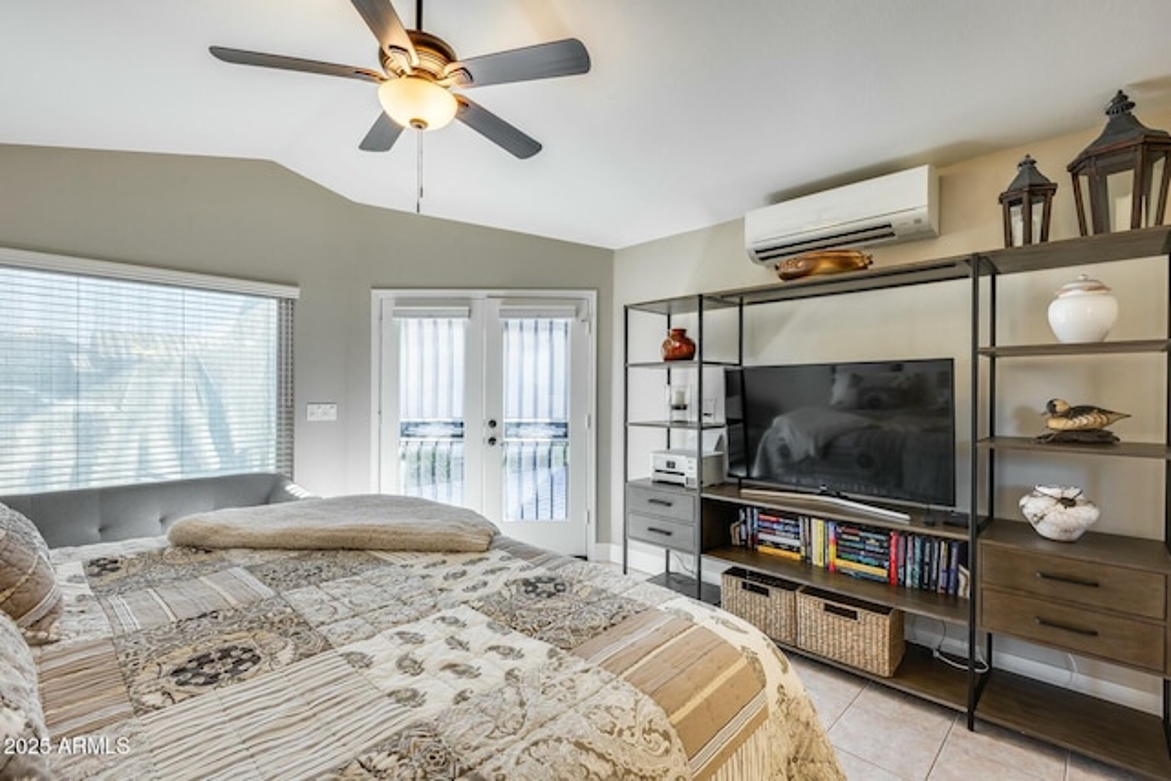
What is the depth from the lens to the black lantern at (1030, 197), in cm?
198.8
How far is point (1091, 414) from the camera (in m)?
1.890
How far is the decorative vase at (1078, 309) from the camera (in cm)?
185.4
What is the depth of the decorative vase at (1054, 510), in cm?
191.3
